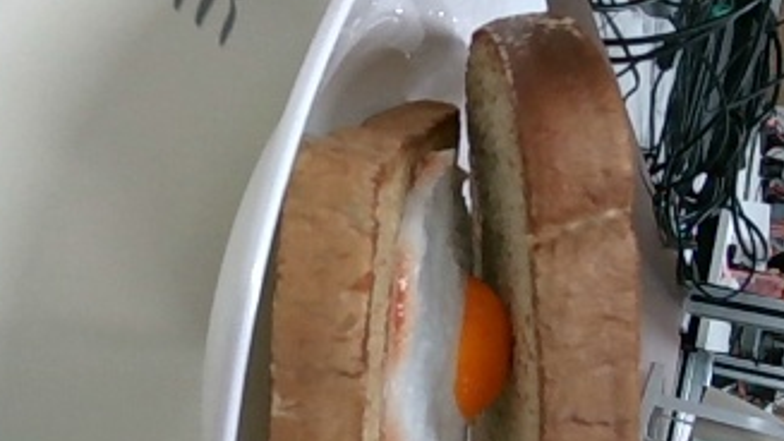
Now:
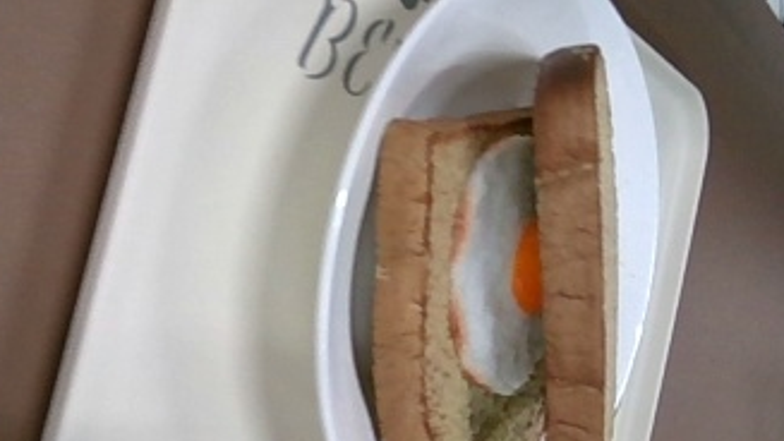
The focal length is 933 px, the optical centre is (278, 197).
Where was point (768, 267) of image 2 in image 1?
hidden
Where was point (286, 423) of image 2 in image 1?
out of view
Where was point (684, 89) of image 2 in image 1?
hidden
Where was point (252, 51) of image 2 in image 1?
out of view
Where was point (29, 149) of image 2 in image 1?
out of view
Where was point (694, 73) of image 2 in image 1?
hidden
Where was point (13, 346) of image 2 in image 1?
out of view
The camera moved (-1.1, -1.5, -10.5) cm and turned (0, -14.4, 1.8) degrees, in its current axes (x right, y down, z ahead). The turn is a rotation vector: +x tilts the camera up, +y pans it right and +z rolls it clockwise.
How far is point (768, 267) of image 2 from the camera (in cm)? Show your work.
Match in image 1: hidden, so can't triangulate
Depth ~ 64.6 cm
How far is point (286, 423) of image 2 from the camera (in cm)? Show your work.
Match in image 1: out of view, so can't triangulate
Depth ~ 30.1 cm
